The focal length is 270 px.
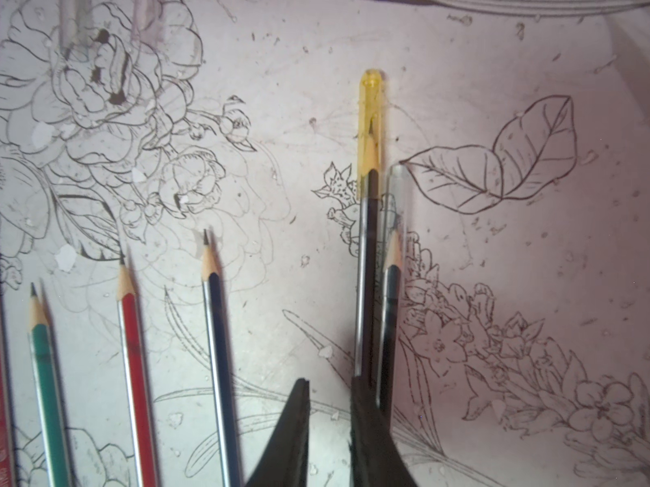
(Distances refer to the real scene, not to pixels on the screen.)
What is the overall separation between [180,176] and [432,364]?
0.432ft

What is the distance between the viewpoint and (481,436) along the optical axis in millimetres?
108

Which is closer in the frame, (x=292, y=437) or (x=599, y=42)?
(x=292, y=437)

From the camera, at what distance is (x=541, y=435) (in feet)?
0.345

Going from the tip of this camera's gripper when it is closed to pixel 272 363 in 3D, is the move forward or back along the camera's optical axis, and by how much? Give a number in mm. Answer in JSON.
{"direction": "forward", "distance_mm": 23}

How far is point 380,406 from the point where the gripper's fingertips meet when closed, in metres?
0.029

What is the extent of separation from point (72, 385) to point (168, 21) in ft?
0.542

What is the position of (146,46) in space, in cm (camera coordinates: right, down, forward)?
(-8.2, -8.5, 12.6)

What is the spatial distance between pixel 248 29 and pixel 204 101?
35mm

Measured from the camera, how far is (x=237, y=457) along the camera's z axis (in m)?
0.121

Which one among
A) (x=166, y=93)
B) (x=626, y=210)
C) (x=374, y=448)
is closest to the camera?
(x=374, y=448)

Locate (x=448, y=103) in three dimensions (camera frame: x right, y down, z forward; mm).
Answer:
(50, -52, 109)

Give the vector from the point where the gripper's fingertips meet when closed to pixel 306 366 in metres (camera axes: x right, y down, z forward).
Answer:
(-0.009, -0.001, 0.021)

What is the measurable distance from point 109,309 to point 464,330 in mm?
157

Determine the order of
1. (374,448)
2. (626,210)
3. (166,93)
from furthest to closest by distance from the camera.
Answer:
(166,93), (626,210), (374,448)

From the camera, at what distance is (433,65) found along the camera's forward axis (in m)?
0.109

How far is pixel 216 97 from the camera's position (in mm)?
122

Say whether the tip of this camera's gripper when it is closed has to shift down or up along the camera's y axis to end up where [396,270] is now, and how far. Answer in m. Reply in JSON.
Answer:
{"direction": "up", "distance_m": 0.039}

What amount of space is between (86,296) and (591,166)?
0.221m

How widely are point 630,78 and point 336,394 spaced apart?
16.0 cm

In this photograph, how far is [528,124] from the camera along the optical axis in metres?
0.105

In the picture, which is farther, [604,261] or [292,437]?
[604,261]

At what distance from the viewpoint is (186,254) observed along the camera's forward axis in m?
0.124

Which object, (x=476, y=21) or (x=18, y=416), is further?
(x=18, y=416)

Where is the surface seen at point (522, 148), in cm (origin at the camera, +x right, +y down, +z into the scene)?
(7.7, -3.4, 10.5)

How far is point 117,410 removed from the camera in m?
0.129

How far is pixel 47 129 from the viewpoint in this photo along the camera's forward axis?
0.134m
